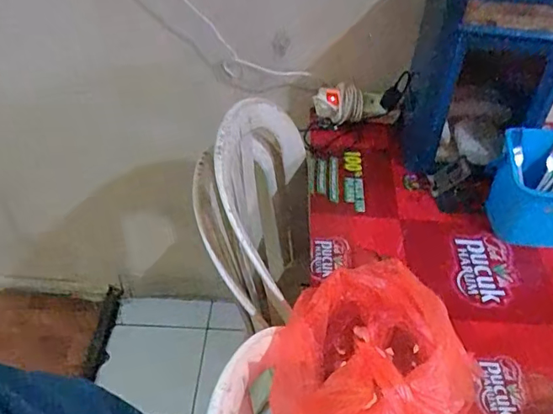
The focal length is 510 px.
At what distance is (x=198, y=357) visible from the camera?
157.0cm

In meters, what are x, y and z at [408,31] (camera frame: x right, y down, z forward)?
(0.293, -0.388, 1.134)

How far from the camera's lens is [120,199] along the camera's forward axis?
149.4 centimetres

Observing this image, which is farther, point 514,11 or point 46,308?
point 46,308

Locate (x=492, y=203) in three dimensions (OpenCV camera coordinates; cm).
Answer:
(37.0, -0.6, 85.8)

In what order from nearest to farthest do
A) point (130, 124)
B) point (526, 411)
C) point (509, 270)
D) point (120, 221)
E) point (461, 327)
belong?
point (526, 411), point (461, 327), point (509, 270), point (130, 124), point (120, 221)

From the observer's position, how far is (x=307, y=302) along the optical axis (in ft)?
2.173

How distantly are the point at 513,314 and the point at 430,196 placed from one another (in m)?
0.266

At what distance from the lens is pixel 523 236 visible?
84.8 cm

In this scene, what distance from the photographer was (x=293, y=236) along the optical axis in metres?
1.108

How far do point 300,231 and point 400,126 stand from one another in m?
0.304

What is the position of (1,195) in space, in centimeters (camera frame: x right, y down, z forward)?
(-78.4, -3.1, 149.2)

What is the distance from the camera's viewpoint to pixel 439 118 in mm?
946

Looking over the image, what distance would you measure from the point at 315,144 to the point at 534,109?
412 millimetres

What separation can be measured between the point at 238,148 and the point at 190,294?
0.944 metres

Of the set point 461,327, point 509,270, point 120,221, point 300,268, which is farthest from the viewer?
point 120,221

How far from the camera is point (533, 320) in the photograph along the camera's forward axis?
2.461 ft

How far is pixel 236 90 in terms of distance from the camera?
3.952ft

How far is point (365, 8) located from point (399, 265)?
0.586m

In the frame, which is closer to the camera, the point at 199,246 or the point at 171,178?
the point at 171,178

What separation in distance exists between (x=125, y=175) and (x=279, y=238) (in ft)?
1.822

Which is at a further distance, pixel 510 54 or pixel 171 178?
pixel 171 178

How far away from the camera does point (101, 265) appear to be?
164.6 cm
